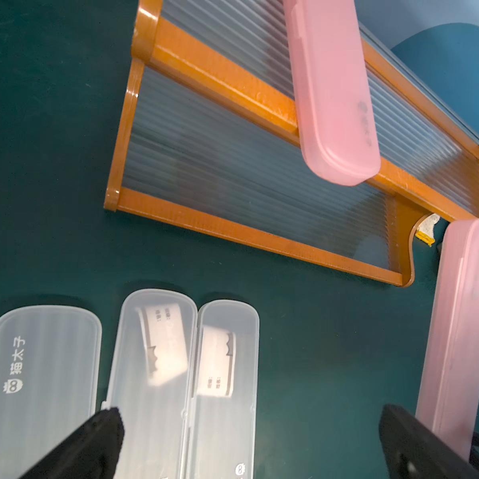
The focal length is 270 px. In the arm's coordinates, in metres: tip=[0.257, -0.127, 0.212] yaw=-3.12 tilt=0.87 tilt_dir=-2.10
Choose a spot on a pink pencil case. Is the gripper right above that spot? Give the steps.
Pink pencil case: pixel (333, 98)
Going straight down, the gripper lands at: (148, 355)
Offset right in the picture ≈ 0.081 m
Offset up in the picture ≈ 0.173 m
Picture right, in the arm's axes = (cos(yaw), sin(yaw)) = (cos(-3.12), sin(-3.12)) = (-1.000, -0.022)
Picture up, in the arm's axes = (-sin(yaw), cos(yaw)) = (0.022, -1.000)
Move = offset right × picture right + offset up × picture up = 0.081 × (-1.000, -0.022) + 0.173 × (0.022, -1.000) = (-0.077, -0.175) m
New position = tip + move = (0.257, -0.127) + (-0.077, -0.175) = (0.180, -0.302) m
Distance to move = √((-0.077)² + (-0.175)²) = 0.191 m
Lined up (within 0.02 m)? 0.191 ≥ 0.02, so no
